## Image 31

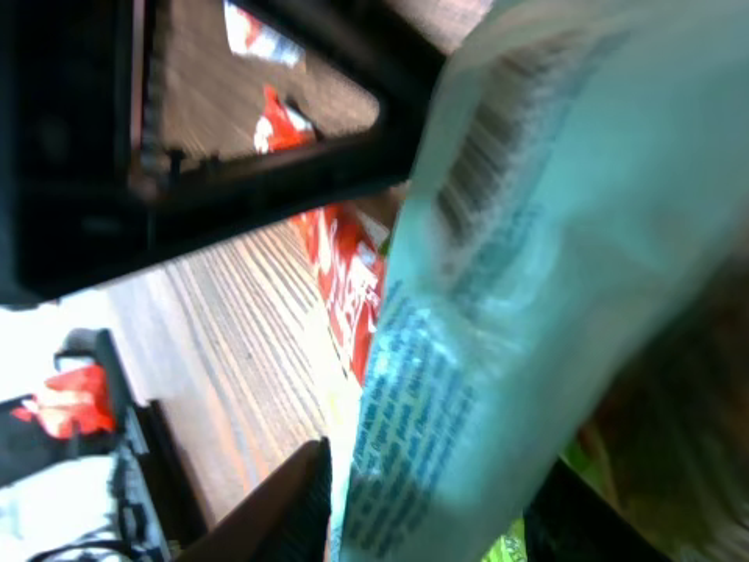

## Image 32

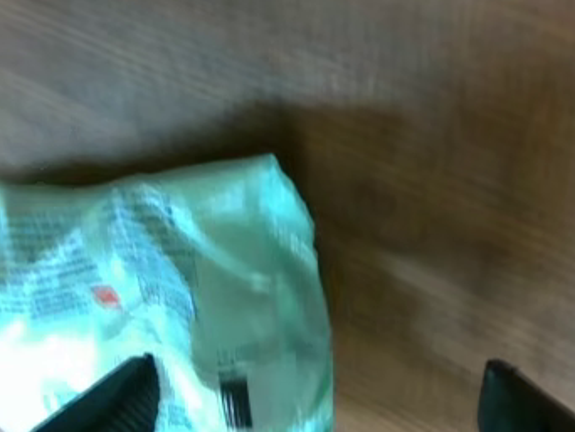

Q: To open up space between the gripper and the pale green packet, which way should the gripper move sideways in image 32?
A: right
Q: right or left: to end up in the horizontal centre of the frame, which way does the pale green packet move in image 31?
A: left
